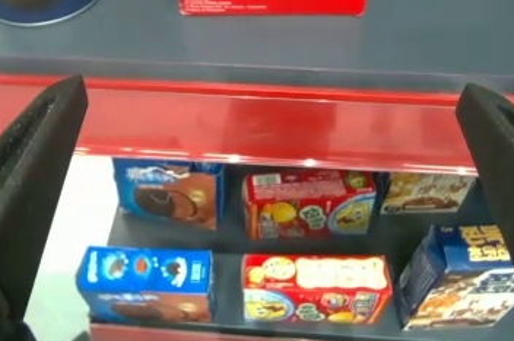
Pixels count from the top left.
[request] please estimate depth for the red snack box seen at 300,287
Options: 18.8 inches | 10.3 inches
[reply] 18.8 inches
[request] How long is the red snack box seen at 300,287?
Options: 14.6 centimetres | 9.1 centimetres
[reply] 14.6 centimetres
